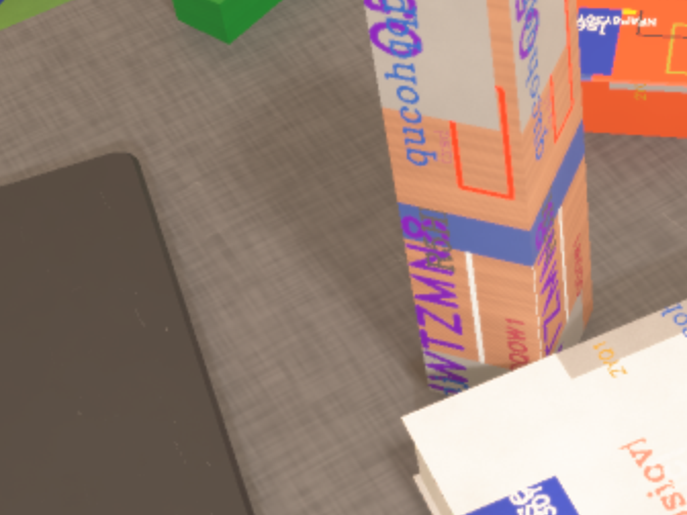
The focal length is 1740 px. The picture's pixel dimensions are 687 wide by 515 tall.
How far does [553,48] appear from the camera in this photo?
456mm

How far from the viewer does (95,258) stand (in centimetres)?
59.5

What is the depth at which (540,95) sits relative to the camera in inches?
17.91

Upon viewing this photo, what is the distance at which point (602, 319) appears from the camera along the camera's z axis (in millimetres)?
562

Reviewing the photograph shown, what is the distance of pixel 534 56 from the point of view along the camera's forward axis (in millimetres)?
442

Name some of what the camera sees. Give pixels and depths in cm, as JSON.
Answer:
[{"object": "box", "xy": [475, 29], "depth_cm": 42.5}]

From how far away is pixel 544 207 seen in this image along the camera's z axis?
0.483 metres
